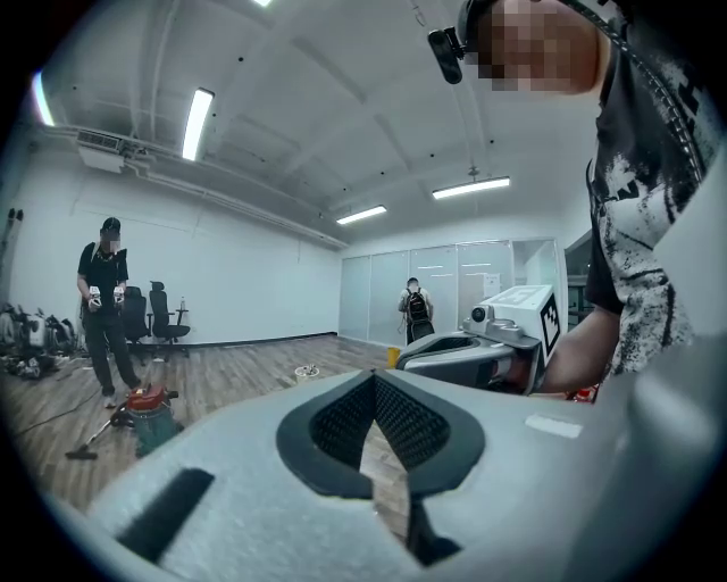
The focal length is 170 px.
point x=281, y=237 depth from viewpoint (m) = 3.8
line length point x=300, y=248 to point x=324, y=294 (m) = 1.5
closer: point x=448, y=275 or point x=337, y=277 = point x=448, y=275
point x=297, y=169 camera depth (m) = 3.1
farther item, point x=433, y=271 vs point x=300, y=248 = point x=300, y=248
point x=281, y=237 to point x=297, y=169 straight line (m) = 1.6
